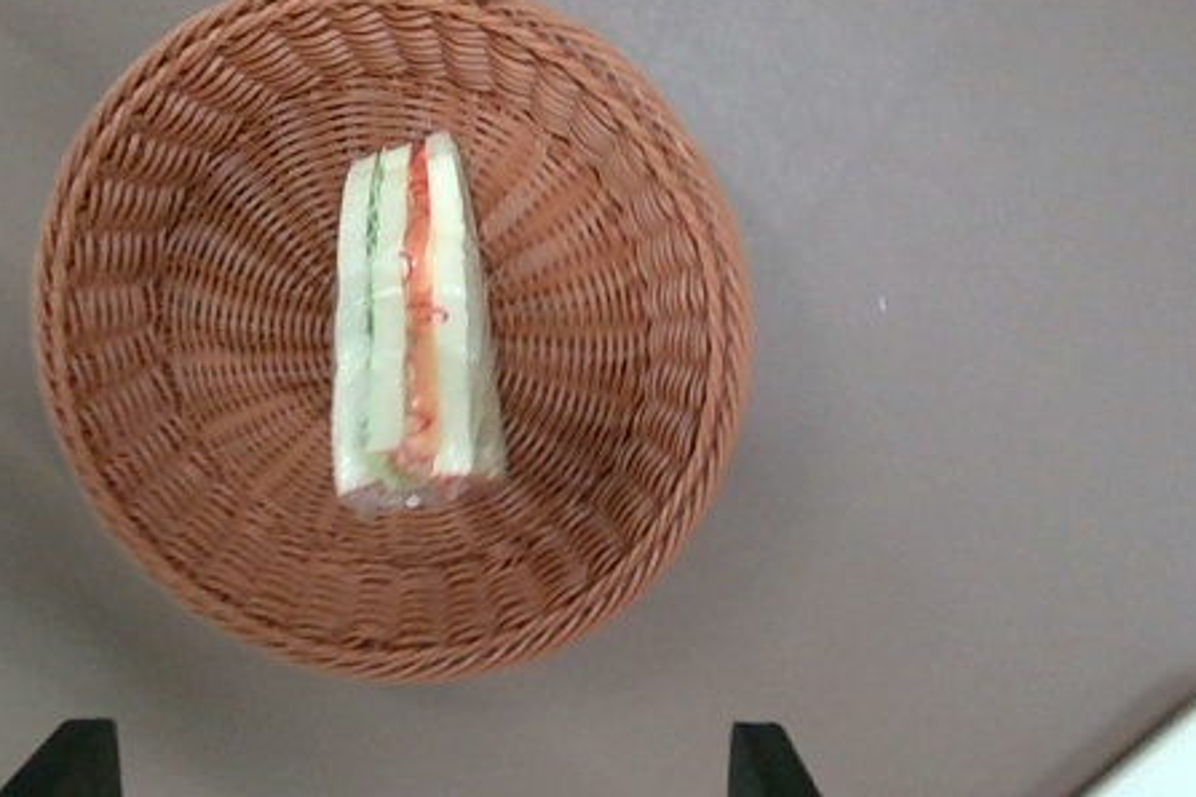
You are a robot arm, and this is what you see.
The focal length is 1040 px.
Is a gripper opening of 100 millimetres wide enough to fit around the basket at (x=183, y=284)? nope
From the camera's view, to reach the basket at (x=183, y=284), which way must the sandwich travel horizontally? left
